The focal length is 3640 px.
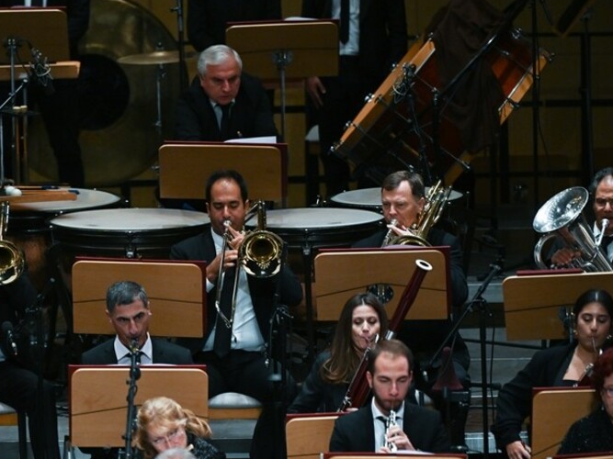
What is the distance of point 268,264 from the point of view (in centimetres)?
1430

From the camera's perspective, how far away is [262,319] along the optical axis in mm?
14857

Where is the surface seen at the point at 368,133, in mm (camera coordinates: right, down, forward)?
(298, -457, 17345)

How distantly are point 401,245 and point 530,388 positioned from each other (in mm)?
930

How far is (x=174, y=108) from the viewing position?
68.6 feet

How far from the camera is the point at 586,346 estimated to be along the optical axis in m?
13.4

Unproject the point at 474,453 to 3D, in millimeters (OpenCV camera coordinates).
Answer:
(670, 892, 14516)

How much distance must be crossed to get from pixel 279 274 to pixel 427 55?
126 inches

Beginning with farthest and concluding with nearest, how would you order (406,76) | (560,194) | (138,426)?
(406,76)
(560,194)
(138,426)

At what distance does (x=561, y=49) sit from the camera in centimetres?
2395

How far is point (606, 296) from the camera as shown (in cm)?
1325

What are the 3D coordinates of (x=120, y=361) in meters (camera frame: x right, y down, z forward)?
(-0.70, 0.50, 13.73)

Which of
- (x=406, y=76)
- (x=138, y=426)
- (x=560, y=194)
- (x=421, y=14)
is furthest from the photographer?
(x=421, y=14)

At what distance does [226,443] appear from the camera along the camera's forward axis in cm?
1461

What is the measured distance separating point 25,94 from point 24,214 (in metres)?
1.85

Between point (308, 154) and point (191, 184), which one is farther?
point (308, 154)

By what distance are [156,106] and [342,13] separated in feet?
8.66

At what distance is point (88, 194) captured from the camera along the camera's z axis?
17.0 m

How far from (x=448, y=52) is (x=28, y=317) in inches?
172

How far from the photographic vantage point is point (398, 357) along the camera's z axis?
12.4m

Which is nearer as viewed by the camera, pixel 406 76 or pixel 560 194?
pixel 560 194

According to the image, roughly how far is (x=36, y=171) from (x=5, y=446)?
19.0 feet

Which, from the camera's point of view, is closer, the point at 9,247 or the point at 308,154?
the point at 9,247
